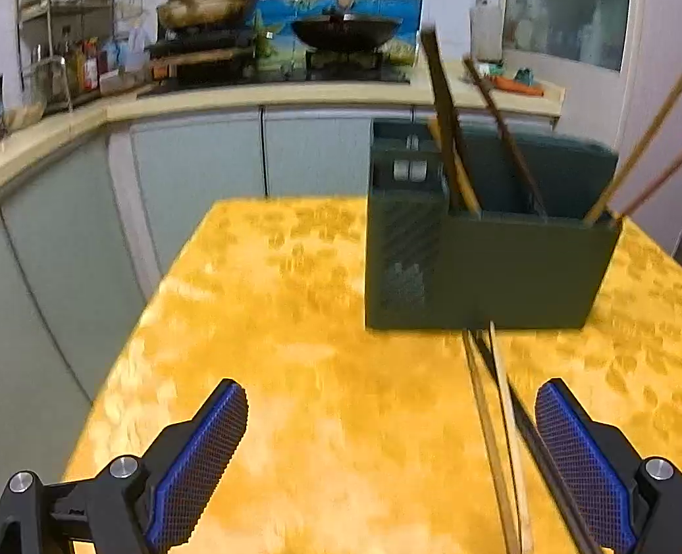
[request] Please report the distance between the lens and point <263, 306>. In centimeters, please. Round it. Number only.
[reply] 37
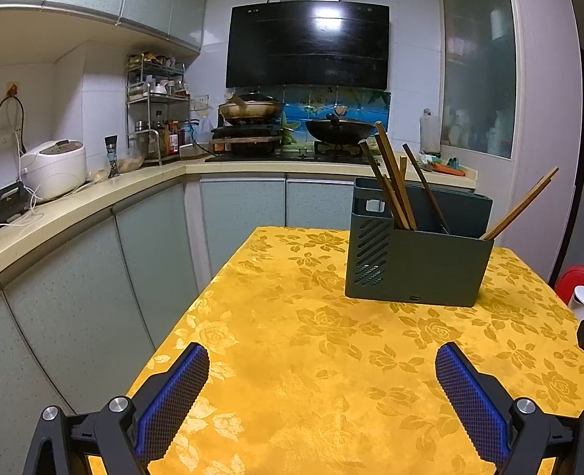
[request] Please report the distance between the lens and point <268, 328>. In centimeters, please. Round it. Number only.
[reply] 34
